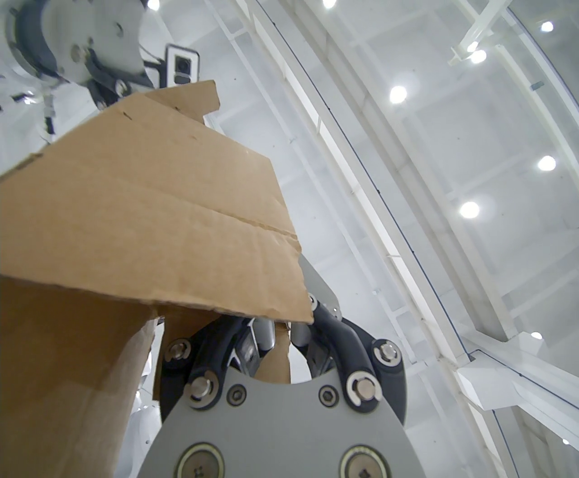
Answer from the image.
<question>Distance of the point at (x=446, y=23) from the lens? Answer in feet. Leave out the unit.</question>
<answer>12.7</answer>
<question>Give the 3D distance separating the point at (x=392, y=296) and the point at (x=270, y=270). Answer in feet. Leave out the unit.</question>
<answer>18.9</answer>
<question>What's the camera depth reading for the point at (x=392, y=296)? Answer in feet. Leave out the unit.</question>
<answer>16.5</answer>
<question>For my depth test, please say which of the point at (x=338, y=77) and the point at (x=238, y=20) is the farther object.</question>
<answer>point at (x=238, y=20)</answer>
